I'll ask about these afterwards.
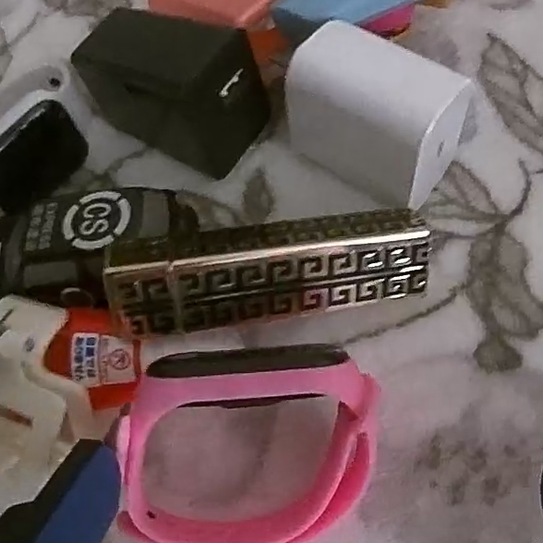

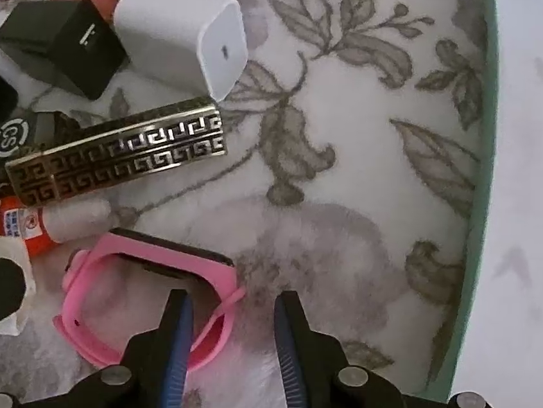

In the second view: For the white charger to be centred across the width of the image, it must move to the right.
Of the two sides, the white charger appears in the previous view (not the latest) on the right.
